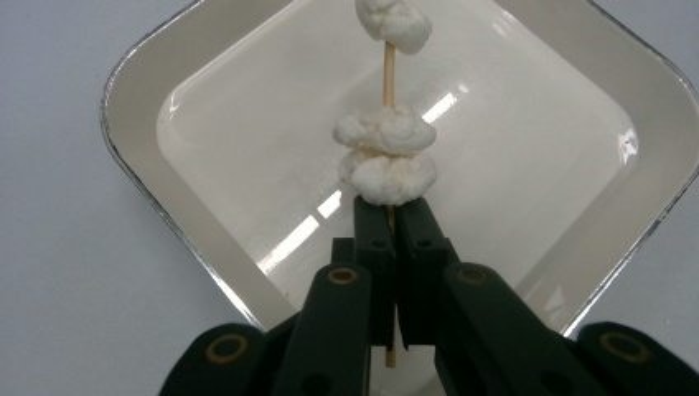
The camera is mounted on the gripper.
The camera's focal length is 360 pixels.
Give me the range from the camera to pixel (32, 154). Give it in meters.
0.121
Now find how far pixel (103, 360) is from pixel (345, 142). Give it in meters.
0.097
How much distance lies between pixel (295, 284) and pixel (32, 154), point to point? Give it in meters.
0.102
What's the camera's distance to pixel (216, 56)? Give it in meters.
0.130
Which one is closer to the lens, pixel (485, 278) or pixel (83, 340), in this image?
pixel (485, 278)
